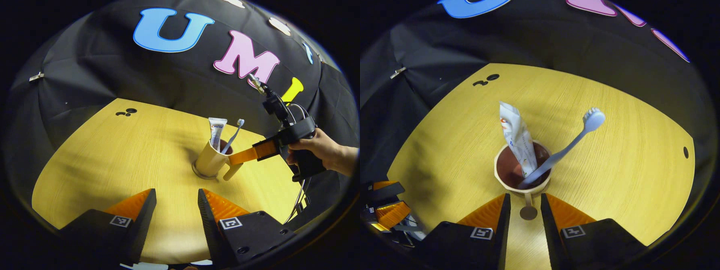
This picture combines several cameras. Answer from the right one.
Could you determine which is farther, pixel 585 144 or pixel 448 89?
pixel 448 89

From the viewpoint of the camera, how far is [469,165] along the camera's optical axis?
0.26 m

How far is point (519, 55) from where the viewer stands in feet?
1.39

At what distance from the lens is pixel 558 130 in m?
0.30

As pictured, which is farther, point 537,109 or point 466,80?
point 466,80

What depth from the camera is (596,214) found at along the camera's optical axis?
0.19 meters

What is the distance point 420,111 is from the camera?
1.822 feet

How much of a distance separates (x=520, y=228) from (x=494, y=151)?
0.654 feet

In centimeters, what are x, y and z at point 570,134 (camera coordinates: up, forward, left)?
(0.3, 29.3, -7.0)

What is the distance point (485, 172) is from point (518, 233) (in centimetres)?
16.4

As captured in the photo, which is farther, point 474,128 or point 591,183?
point 474,128

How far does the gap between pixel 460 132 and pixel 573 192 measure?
32.5 centimetres

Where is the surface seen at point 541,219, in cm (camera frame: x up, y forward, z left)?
(-17.6, 19.3, -0.9)

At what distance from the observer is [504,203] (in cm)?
11.3

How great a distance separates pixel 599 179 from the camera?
0.23m

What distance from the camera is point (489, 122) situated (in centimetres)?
32.1

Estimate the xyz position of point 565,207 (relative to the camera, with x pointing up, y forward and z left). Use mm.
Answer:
(-79, 108, -28)

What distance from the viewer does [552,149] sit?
273mm

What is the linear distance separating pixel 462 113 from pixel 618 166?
45.0 centimetres

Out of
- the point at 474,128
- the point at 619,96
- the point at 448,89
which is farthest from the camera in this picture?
the point at 448,89

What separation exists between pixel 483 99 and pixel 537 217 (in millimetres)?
397

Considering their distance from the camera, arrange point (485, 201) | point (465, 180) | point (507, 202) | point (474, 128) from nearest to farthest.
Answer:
1. point (507, 202)
2. point (485, 201)
3. point (465, 180)
4. point (474, 128)

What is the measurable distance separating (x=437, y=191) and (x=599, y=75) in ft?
2.08
